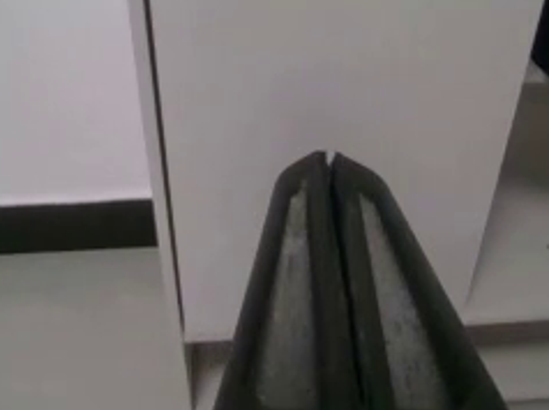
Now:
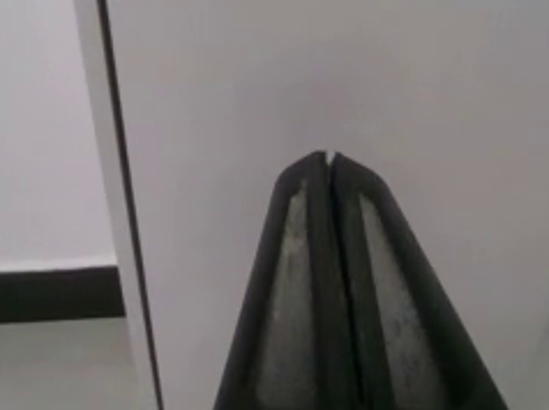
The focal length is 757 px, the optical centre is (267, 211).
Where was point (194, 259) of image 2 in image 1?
[212, 141]
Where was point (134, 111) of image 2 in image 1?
[170, 17]
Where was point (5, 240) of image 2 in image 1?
[42, 175]
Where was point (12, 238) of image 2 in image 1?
[48, 173]
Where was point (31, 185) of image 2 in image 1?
[66, 124]
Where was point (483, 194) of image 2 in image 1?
[432, 92]
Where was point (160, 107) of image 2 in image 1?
[189, 14]
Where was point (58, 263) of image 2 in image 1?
[87, 196]
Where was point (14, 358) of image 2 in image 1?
[49, 279]
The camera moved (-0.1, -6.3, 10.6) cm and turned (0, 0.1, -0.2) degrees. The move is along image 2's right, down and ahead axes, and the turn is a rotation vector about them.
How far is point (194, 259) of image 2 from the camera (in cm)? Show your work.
Same point in image 1: (212, 141)
Lens distortion: small
Without the rotation = (212, 141) rotated by (0, -0.1, 0.2) degrees = (211, 141)
Disparity in y = 141 − 259 = -118 px
Pixels from centre = 141 − 211 = -70 px
Depth = (focal length × move down − pixels from centre × move ahead) ÷ disparity = (757 × (-6.3) − (-70) × 10.6) ÷ (-118) = (-4769.1 − (-742)) ÷ (-118) = -4027.1 ÷ (-118) = 34.1 cm
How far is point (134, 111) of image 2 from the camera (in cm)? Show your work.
Same point in image 1: (170, 17)
Lens distortion: small
Without the rotation = (170, 17) rotated by (0, -0.1, 0.2) degrees = (169, 17)
Disparity in y = 17 − 111 = -94 px
Pixels from centre = 17 − 211 = -194 px
Depth = (focal length × move down − pixels from centre × move ahead) ÷ disparity = (757 × (-6.3) − (-194) × 10.6) ÷ (-94) = (-4769.1 − (-2056.4)) ÷ (-94) = -2712.7 ÷ (-94) = 28.9 cm
